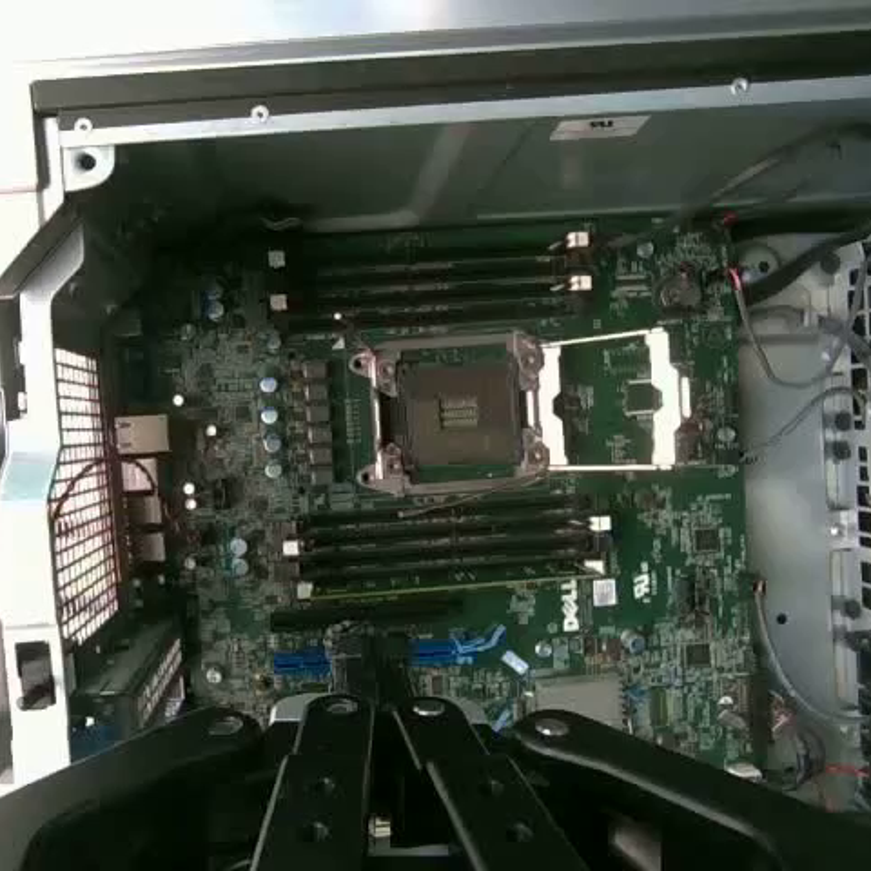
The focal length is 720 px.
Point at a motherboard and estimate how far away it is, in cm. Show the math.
Location: (447, 440)
Endpoints: (127, 514), (741, 489)
Size in pixels = sqrt((741 - 127)^2 + (514 - 489)^2) = 615 px
Physical size: about 30.2 cm
Distance from the camera = focal length * physical size / size in pixels = 720 * 30.2 / 615 = 35.4 cm
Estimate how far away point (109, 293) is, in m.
0.271
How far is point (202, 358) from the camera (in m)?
0.349
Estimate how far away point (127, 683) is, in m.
0.255
